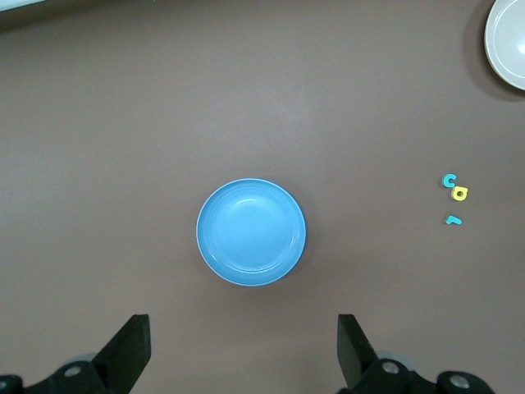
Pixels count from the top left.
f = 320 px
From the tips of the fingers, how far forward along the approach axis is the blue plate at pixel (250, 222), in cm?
42.5 centimeters
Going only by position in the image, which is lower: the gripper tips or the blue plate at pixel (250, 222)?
The gripper tips
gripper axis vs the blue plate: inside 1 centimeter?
Nope
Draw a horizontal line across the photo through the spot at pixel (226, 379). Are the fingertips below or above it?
Above
